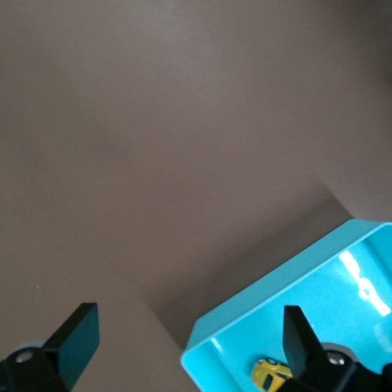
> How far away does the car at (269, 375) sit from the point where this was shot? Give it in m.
0.465 metres
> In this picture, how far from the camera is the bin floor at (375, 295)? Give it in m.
0.473 metres
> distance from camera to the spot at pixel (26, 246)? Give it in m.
0.506 metres
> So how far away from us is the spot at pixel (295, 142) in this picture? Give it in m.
0.465 metres
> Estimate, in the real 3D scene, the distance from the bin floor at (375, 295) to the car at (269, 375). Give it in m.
0.205 metres
